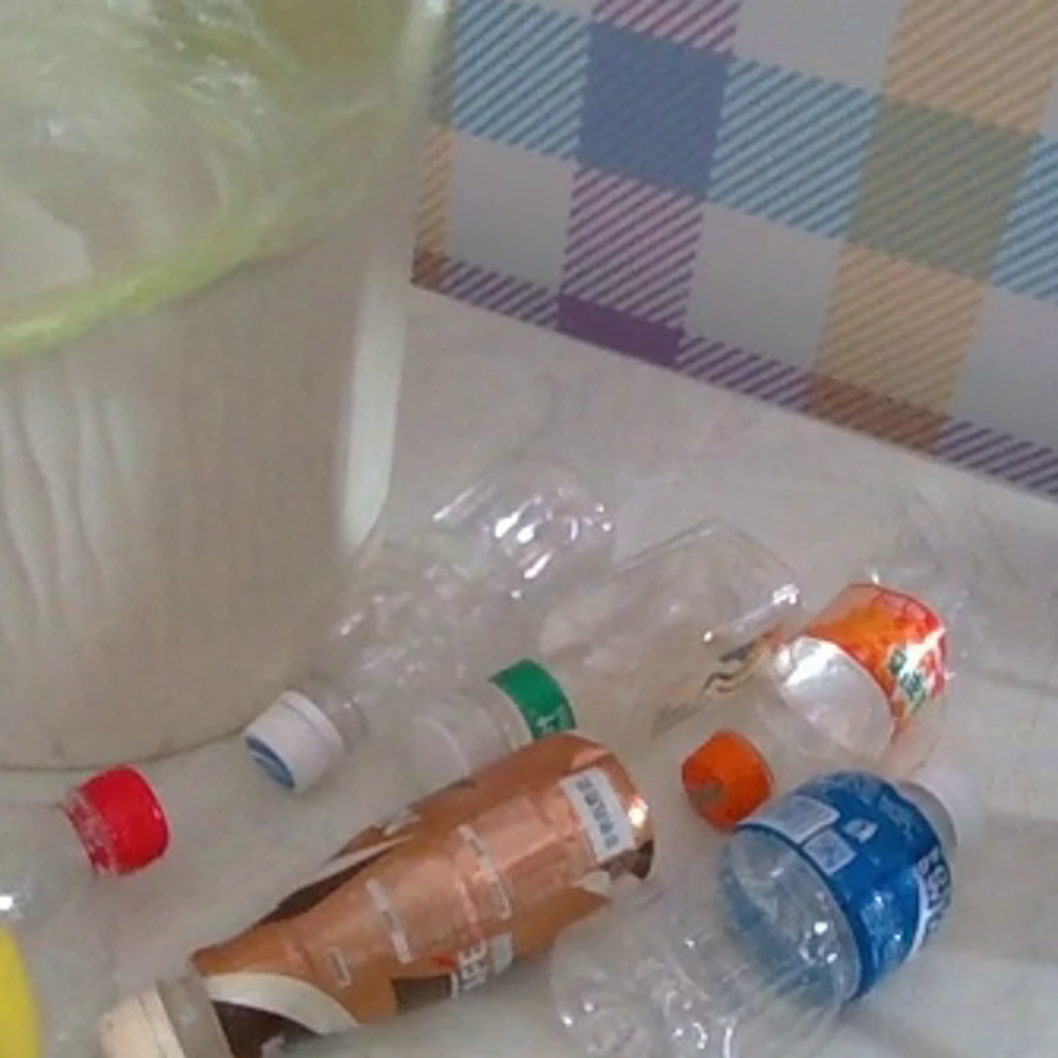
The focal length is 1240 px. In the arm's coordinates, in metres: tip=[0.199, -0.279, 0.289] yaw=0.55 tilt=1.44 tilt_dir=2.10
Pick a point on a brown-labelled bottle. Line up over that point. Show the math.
Brown-labelled bottle: at (437, 879)
Going straight down, the gripper lands: below the picture
Offset right in the picture: about -0.033 m
Offset up in the picture: about 0.182 m
Picture right, in the arm's axes = (cos(yaw), sin(yaw)) = (cos(0.55), sin(0.55)) = (0.853, 0.523)
Picture up, in the arm's axes = (-sin(yaw), cos(yaw)) = (-0.523, 0.853)
Move = offset right * picture right + offset up * picture up = -0.033 * (0.853, 0.523) + 0.182 * (-0.523, 0.853) = (-0.123, 0.138) m
New position = tip + move = (0.199, -0.279) + (-0.123, 0.138) = (0.076, -0.141) m
Length of the move = sqrt((-0.123)^2 + 0.138^2) = 0.185 m
Lined up already (within 0.02 m)? 0.185 >= 0.02, so no
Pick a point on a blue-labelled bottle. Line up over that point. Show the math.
Blue-labelled bottle: at (816, 901)
Going straight down, the gripper lands: below the picture
Offset right in the picture: about 0.081 m
Offset up in the picture: about 0.189 m
Picture right, in the arm's axes = (cos(yaw), sin(yaw)) = (cos(0.55), sin(0.55)) = (0.853, 0.523)
Picture up, in the arm's axes = (-sin(yaw), cos(yaw)) = (-0.523, 0.853)
Move = offset right * picture right + offset up * picture up = 0.081 * (0.853, 0.523) + 0.189 * (-0.523, 0.853) = (-0.030, 0.204) m
New position = tip + move = (0.199, -0.279) + (-0.030, 0.204) = (0.169, -0.075) m
Length of the move = sqrt((-0.030)^2 + 0.204^2) = 0.206 m
Lined up already (within 0.02 m)? 0.206 >= 0.02, so no
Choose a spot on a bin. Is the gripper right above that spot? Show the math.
Bin: at (64, 487)
Going straight down, the gripper lands: below the picture
Offset right in the picture: about -0.149 m
Offset up in the picture: about 0.243 m
Picture right, in the arm's axes = (cos(yaw), sin(yaw)) = (cos(0.55), sin(0.55)) = (0.853, 0.523)
Picture up, in the arm's axes = (-sin(yaw), cos(yaw)) = (-0.523, 0.853)
Move = offset right * picture right + offset up * picture up = -0.149 * (0.853, 0.523) + 0.243 * (-0.523, 0.853) = (-0.254, 0.129) m
New position = tip + move = (0.199, -0.279) + (-0.254, 0.129) = (-0.055, -0.150) m
Length of the move = sqrt((-0.254)^2 + 0.129^2) = 0.285 m
Lined up (within 0.02 m)? 0.285 >= 0.02, so no
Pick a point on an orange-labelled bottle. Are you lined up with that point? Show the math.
Orange-labelled bottle: at (870, 658)
Going straight down, the gripper lands: below the picture
Offset right in the picture: about 0.113 m
Offset up in the picture: about 0.300 m
Picture right, in the arm's axes = (cos(yaw), sin(yaw)) = (cos(0.55), sin(0.55)) = (0.853, 0.523)
Picture up, in the arm's axes = (-sin(yaw), cos(yaw)) = (-0.523, 0.853)
Move = offset right * picture right + offset up * picture up = 0.113 * (0.853, 0.523) + 0.300 * (-0.523, 0.853) = (-0.061, 0.315) m
New position = tip + move = (0.199, -0.279) + (-0.061, 0.315) = (0.138, 0.036) m
Length of the move = sqrt((-0.061)^2 + 0.315^2) = 0.321 m
Lined up (within 0.02 m)? 0.321 >= 0.02, so no
